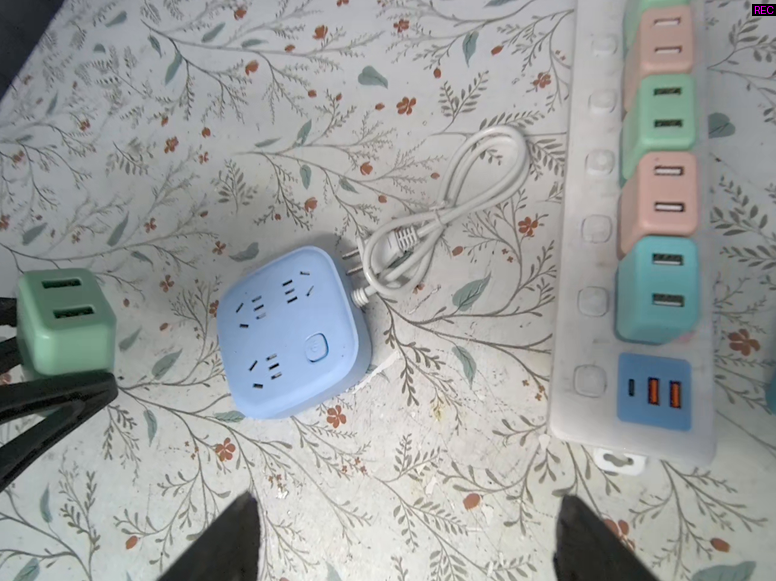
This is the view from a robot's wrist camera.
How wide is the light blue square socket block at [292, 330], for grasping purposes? 99 millimeters
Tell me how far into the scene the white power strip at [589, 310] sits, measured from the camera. 228 millimeters
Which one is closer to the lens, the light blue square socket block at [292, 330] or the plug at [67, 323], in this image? the plug
